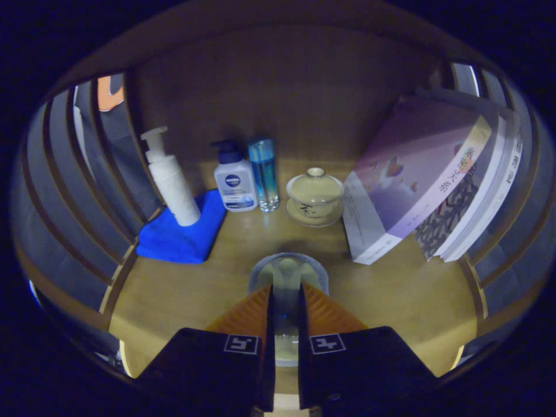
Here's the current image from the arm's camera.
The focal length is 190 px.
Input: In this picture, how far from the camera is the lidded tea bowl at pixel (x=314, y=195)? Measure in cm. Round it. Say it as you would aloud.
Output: Twenty-three centimetres.
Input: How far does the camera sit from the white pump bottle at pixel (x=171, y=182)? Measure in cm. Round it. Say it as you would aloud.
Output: Twenty-three centimetres.
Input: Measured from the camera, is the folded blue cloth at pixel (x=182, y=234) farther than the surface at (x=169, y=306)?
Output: Yes.
